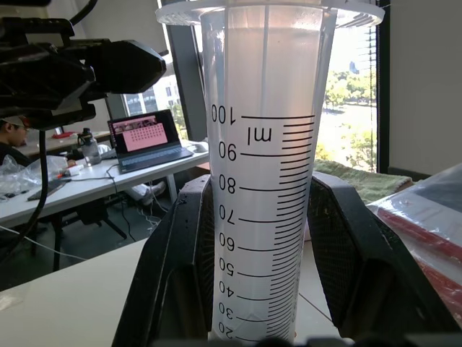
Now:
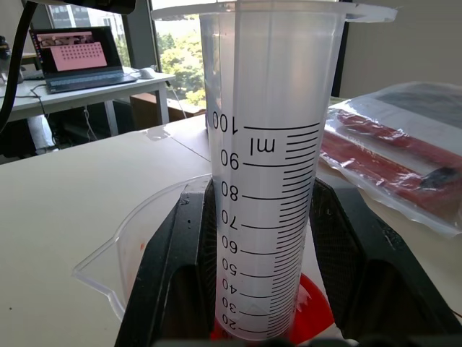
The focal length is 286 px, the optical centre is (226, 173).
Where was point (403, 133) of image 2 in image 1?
[446, 239]
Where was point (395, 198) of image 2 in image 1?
hidden
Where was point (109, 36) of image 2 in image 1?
[169, 116]
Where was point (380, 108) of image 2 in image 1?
[422, 206]
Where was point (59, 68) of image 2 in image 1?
[129, 149]
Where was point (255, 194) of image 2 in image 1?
moved
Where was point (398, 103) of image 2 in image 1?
[441, 200]
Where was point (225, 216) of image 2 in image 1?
moved
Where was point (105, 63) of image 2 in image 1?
[166, 141]
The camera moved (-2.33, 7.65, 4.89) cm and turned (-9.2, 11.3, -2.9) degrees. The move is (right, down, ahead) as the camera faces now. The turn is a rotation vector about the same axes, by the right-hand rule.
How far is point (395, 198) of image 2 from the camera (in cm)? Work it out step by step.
Match in image 1: hidden, so can't triangulate
Estimated depth ≈ 28.6 cm
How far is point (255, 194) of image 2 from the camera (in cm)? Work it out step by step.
Match in image 1: it moved, so can't triangulate
Estimated depth ≈ 7.7 cm
